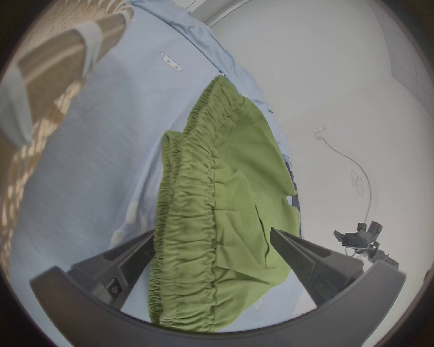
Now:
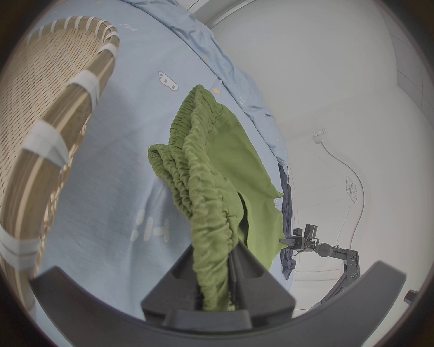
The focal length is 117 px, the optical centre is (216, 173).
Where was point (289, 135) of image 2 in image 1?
[290, 133]
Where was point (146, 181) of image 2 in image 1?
[142, 157]
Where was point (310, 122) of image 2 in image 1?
[309, 119]
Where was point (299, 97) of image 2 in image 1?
[297, 95]
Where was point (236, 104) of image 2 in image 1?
hidden
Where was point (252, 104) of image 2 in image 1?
[255, 98]
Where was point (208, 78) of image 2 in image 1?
[210, 69]
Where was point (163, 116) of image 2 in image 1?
[167, 89]
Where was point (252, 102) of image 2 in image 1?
[255, 96]
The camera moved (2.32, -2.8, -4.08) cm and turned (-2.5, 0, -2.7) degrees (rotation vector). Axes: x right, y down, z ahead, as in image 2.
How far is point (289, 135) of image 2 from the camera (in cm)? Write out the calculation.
Match in image 1: (290, 133)
Lens distortion: too large to triangulate
Depth ≈ 130.3 cm
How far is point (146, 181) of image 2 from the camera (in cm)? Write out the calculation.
Match in image 1: (142, 157)
Lens distortion: too large to triangulate
Depth ≈ 12.1 cm
